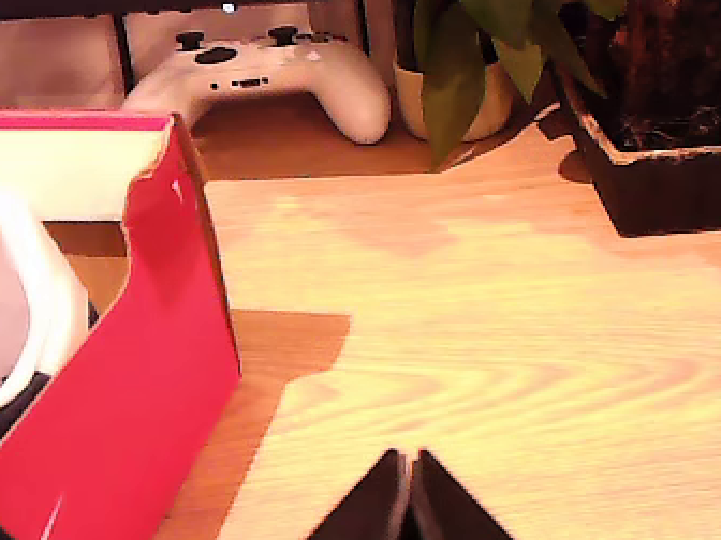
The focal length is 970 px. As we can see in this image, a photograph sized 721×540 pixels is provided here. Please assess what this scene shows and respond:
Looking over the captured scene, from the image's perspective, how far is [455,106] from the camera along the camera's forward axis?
0.530 meters

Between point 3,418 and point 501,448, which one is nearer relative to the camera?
point 3,418

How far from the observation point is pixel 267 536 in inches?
12.39

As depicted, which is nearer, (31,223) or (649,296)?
(31,223)

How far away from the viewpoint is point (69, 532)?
0.879ft

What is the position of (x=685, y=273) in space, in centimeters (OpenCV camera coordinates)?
(14.0, 0.1, 41.5)

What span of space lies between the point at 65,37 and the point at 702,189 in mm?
405

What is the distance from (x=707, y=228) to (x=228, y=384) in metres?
0.229

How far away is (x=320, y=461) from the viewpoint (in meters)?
0.342

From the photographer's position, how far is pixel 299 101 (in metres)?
0.639

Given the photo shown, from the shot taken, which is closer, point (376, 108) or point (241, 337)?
point (241, 337)

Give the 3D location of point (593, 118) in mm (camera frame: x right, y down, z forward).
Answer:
(111, -72, 463)

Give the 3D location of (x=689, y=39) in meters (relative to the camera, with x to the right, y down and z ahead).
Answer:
(0.159, -0.112, 0.468)

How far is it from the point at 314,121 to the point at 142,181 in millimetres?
317

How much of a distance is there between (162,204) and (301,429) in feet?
0.328

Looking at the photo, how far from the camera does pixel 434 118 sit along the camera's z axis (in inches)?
20.85

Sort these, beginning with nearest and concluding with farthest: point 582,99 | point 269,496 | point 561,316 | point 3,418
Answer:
point 3,418 < point 269,496 < point 561,316 < point 582,99

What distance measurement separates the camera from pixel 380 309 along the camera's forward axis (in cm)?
42.0

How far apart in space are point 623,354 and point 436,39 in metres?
0.218

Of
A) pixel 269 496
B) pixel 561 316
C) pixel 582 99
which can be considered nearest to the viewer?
pixel 269 496

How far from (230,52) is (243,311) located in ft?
0.708

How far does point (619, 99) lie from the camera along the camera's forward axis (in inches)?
19.20

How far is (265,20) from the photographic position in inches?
23.40
